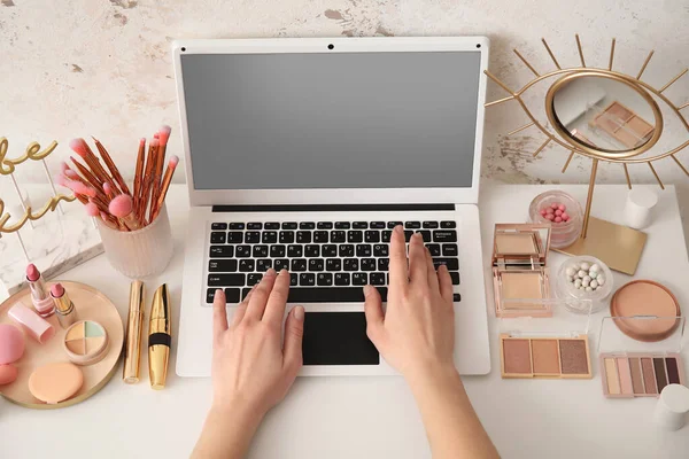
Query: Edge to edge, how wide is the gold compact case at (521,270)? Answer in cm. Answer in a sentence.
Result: The gold compact case at (521,270) is approximately 6.0cm in width.
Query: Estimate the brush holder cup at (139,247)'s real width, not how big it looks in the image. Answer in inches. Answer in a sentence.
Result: A gripper closing on the brush holder cup at (139,247) needs an opening of about 2.8in.
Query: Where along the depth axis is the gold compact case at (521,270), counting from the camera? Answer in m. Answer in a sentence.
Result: From the viewpoint of this photo, the gold compact case at (521,270) is 1.339m away.
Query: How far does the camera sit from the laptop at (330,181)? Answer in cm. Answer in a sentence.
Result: The distance between the lens and the laptop at (330,181) is 136.5cm.
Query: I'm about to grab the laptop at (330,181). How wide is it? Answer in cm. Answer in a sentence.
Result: The laptop at (330,181) has a width of 33.9cm.
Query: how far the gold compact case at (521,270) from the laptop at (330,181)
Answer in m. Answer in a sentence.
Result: The actual distance between the gold compact case at (521,270) and the laptop at (330,181) is close to 0.230m.
